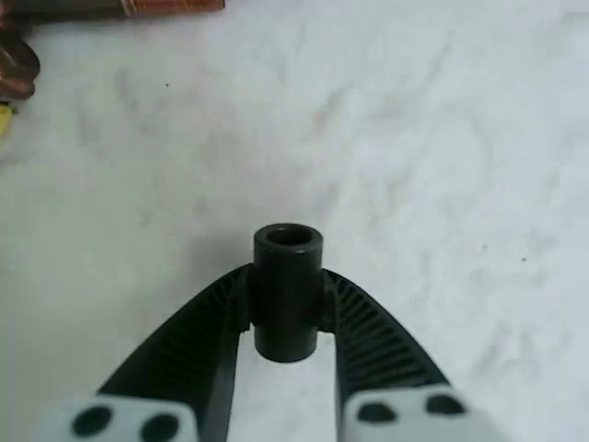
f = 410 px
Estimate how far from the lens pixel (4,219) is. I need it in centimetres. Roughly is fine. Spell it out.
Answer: fourteen centimetres
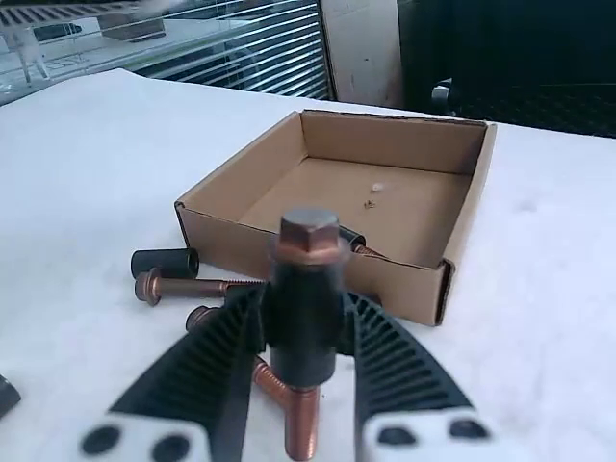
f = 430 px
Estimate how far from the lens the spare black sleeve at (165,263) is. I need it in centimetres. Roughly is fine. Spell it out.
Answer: twenty-four centimetres
